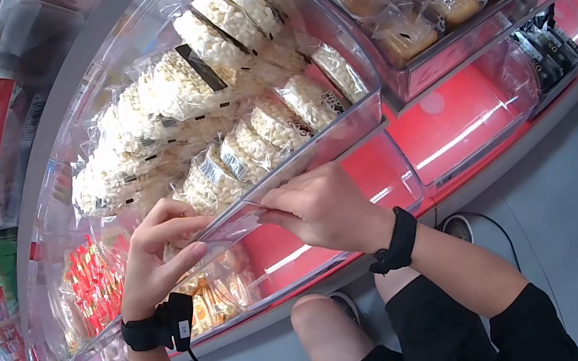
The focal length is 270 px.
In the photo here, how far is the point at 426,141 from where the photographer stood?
1.660 ft

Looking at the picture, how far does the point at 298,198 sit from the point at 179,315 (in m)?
0.19

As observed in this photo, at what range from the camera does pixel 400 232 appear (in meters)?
0.23

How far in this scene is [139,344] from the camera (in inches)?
8.09

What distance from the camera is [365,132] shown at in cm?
27.2

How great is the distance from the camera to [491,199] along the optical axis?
58.4 cm

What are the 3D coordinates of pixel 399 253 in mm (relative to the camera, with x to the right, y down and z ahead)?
(103, 65, 225)

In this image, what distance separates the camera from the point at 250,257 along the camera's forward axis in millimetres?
533

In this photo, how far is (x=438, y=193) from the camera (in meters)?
0.38

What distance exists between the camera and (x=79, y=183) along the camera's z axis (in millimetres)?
255

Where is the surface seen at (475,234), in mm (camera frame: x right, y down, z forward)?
(511, 128, 589)

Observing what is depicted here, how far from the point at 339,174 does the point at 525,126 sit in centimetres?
37.1

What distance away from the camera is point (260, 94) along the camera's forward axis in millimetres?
272

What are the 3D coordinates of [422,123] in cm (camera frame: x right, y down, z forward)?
(24.7, -11.3, 44.9)

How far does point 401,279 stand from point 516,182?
0.55 metres
